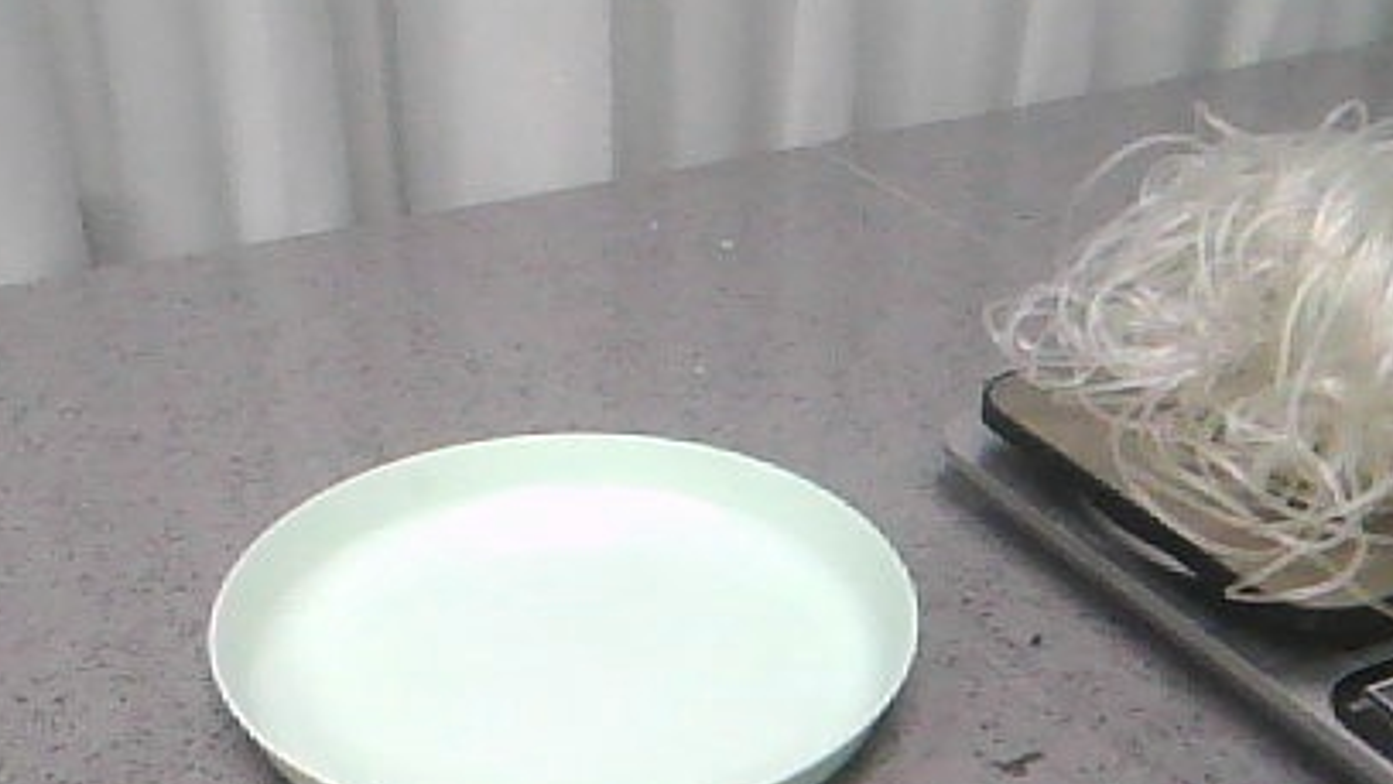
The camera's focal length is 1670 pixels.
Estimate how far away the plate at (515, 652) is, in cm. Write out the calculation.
Real size ≈ 17.8 cm
Edges: (210, 650), (912, 650)
Apparent size = 912 - 210 = 702 px
Distance = focal length * real size / apparent size = 1670 * 17.8 / 702 = 42.3 cm
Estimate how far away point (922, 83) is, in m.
0.844
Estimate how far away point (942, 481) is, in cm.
52.5
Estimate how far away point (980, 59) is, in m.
0.846
